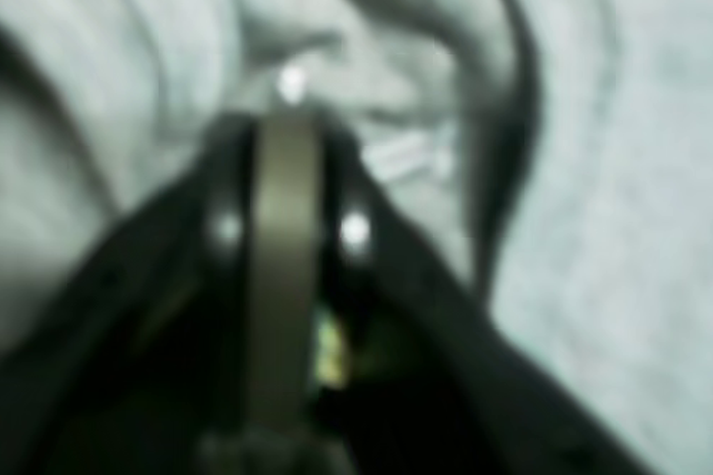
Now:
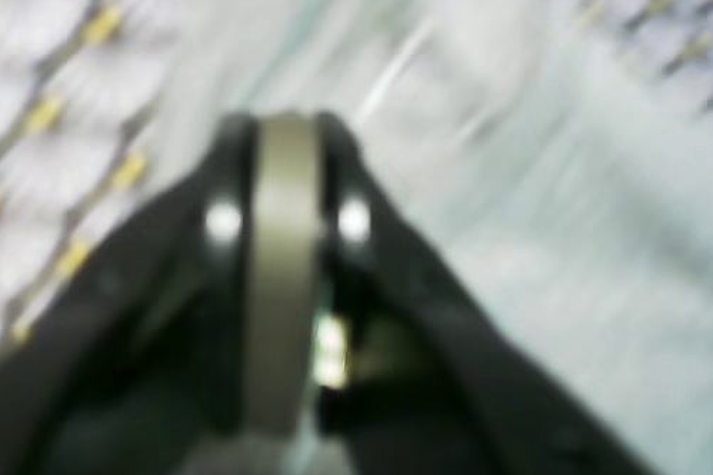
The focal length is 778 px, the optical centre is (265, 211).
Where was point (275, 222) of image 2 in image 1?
moved
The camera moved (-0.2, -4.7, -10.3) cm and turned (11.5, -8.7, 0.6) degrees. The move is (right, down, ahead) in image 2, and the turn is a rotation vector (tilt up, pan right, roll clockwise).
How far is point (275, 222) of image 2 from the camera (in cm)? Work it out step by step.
Same point in image 1: it moved, so can't triangulate
Estimated depth ≈ 9.9 cm
